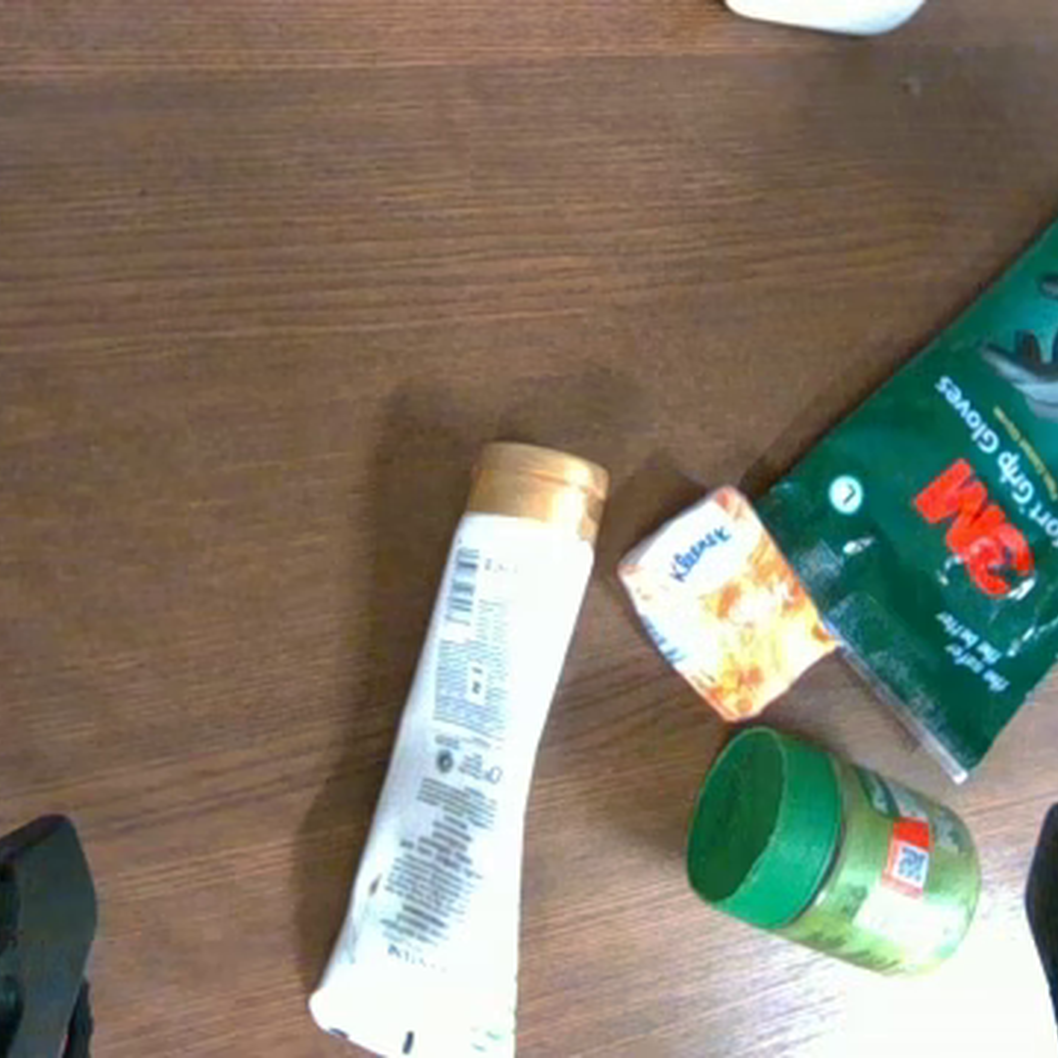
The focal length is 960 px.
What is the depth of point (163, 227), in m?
0.34
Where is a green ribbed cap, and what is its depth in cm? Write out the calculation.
Pixel: (762, 836)
Edge pixels: (736, 915), (795, 739)
Size in the image = √((795 − 736)² + (915 − 739)²) = 186 px
Physical size ≈ 6.2 cm
Distance = focal length × physical size / size in the image = 960 × 6.2 / 186 = 32.0 cm
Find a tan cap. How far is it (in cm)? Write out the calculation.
Pixel: (536, 483)
Edge pixels: (474, 470), (602, 503)
Size in the image = √((602 − 474)² + (503 − 470)²) = 132 px
Physical size ≈ 4.6 cm
Distance = focal length × physical size / size in the image = 960 × 4.6 / 132 = 33.5 cm
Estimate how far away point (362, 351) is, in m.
0.36
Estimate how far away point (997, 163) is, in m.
0.43
